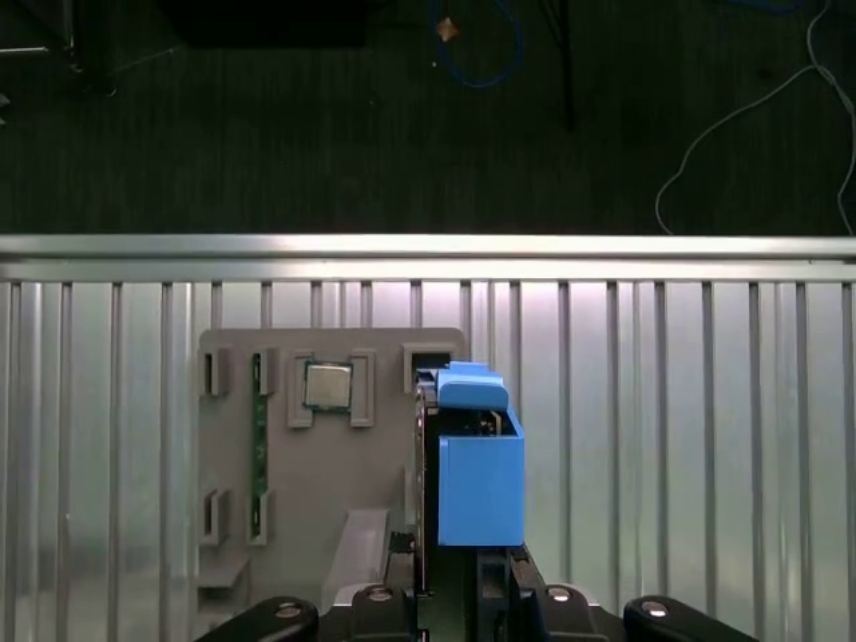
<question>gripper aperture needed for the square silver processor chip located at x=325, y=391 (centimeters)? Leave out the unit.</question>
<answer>3.4</answer>
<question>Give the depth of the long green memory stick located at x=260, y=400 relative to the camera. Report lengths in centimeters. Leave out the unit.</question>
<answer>39.5</answer>
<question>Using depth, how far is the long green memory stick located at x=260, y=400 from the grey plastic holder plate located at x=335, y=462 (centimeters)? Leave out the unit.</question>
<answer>7.5</answer>
